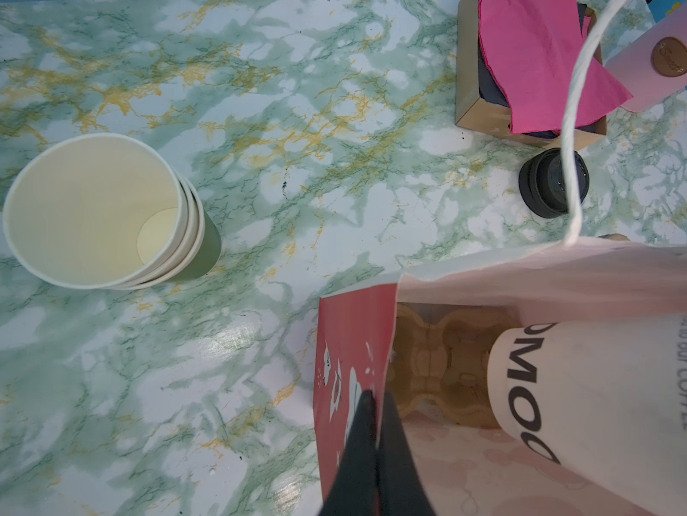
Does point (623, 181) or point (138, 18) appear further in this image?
point (623, 181)

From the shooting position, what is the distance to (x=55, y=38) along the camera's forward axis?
0.33m

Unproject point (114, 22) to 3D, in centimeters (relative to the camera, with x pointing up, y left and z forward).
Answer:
(25.1, 25.9, 34.4)

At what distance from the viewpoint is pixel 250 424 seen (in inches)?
12.34

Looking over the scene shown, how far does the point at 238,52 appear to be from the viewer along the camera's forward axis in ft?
1.18

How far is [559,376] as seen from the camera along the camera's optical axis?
12.8 centimetres

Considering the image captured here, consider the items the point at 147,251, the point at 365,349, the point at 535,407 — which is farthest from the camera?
the point at 147,251

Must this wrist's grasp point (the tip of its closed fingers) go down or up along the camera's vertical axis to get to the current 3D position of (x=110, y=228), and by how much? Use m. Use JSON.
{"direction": "up", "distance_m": 0.068}

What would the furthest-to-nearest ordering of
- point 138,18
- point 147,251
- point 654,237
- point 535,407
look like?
point 654,237 > point 138,18 > point 147,251 > point 535,407

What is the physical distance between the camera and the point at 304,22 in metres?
0.38

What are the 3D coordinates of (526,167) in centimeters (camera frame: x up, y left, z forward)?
(12.2, -26.4, 38.3)

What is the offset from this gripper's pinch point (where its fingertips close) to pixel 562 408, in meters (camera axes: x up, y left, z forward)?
(-0.020, -0.091, 0.029)

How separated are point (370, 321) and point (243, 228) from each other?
10.71 inches

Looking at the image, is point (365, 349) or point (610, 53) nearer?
point (365, 349)

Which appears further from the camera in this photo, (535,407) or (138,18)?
(138,18)

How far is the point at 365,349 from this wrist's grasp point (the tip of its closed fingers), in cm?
1.6

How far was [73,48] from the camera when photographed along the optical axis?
0.34m

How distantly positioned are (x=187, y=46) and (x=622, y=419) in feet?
1.58

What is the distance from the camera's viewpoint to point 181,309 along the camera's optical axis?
319mm

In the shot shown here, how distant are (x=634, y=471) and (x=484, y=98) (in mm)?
354

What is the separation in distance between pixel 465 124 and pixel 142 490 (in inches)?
20.44

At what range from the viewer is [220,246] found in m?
0.31

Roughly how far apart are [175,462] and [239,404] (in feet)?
0.22

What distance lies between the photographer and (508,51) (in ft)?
1.17

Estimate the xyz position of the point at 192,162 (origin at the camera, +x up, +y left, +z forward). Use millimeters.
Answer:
(101, 167, 337)

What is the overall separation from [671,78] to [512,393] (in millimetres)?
561

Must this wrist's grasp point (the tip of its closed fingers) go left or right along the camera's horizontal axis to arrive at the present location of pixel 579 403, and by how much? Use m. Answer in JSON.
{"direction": "right", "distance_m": 0.092}
